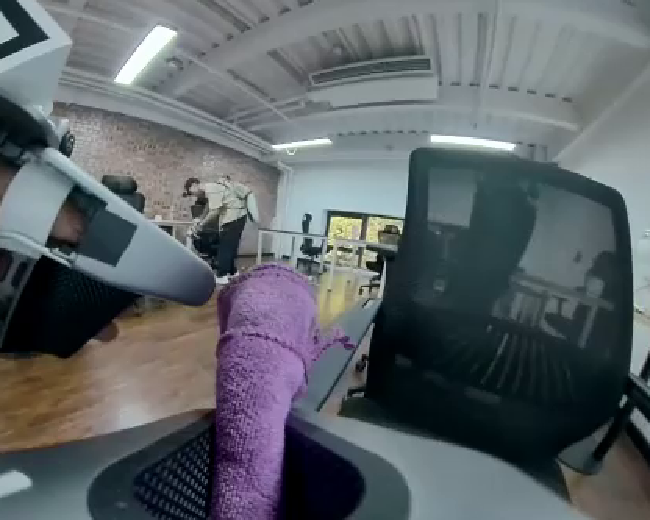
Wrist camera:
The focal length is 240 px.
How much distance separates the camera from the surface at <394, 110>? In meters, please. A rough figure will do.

3.2 m

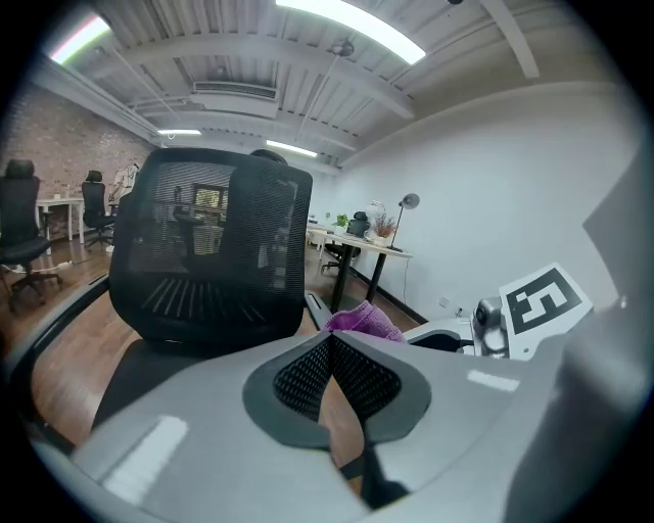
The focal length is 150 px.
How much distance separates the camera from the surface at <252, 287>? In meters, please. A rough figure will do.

0.3 m

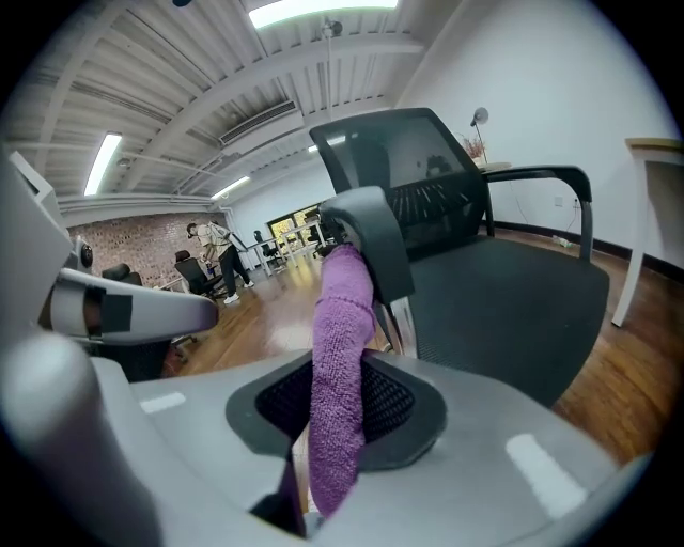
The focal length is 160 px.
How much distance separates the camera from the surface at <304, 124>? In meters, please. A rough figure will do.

2.6 m

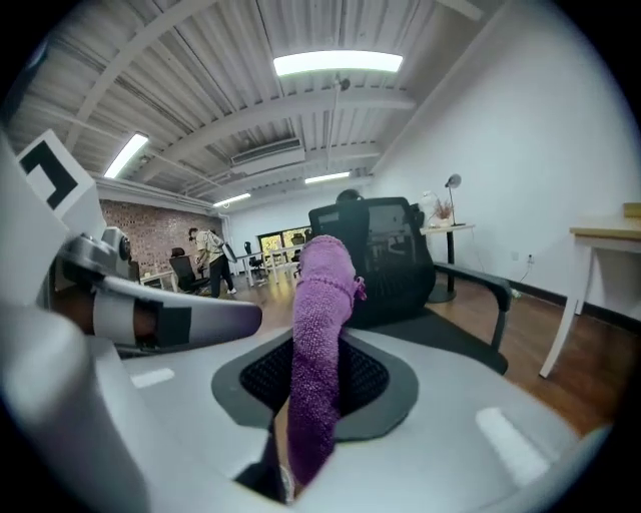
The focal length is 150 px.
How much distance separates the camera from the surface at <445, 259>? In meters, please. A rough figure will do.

2.1 m

